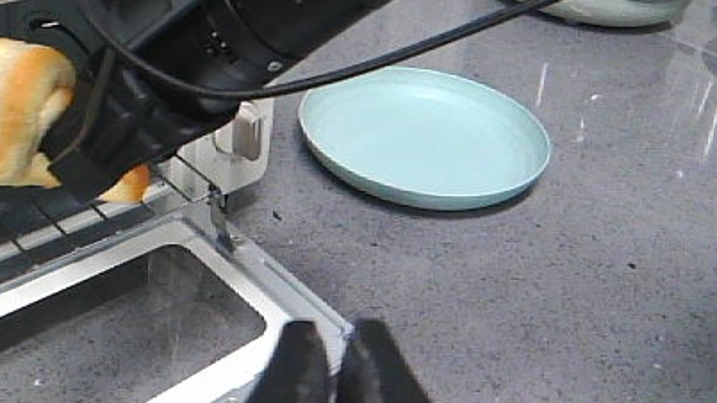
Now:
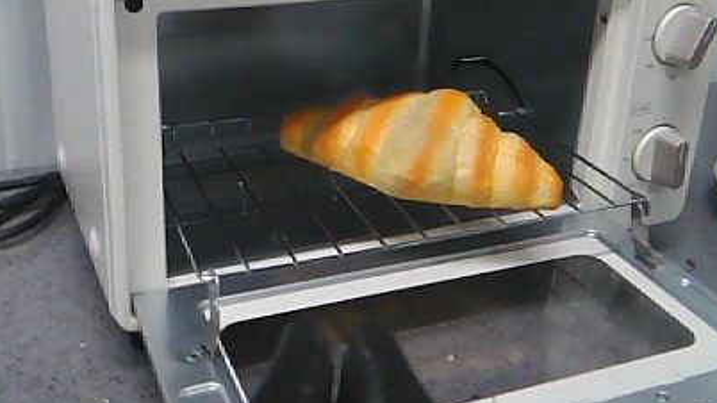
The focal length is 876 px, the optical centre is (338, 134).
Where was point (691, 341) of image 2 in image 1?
[263, 328]
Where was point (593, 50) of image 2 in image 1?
hidden
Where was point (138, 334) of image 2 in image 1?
out of view
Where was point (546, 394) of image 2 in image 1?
out of view
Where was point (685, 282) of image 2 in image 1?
[261, 260]
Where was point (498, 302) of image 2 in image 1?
[89, 299]
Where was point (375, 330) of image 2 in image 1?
on the gripper
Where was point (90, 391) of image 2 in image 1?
out of view
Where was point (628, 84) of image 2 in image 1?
hidden
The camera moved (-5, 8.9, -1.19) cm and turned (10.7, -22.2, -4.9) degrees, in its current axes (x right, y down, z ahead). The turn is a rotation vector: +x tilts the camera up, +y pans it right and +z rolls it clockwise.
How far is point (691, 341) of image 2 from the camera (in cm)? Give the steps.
In image 1: (263, 328)
Lens distortion: small
Without the rotation = (263, 328) rotated by (-10.7, 22.2, 4.9) degrees = (592, 531)
Parallax in y = 531 - 341 = 190 px
Pixels from centre = 531 - 134 = 397 px
Depth = (focal length × move down - pixels from centre × move ahead) / parallax = (876 × 8.9 - 397 × (-1.19)) / 190 = (7796.4 - (-472.43)) / 190 = 8268.83 / 190 = 43.5 cm
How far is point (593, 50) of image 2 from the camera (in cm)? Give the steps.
In image 1: hidden, so can't triangulate
Estimated depth ≈ 50.7 cm
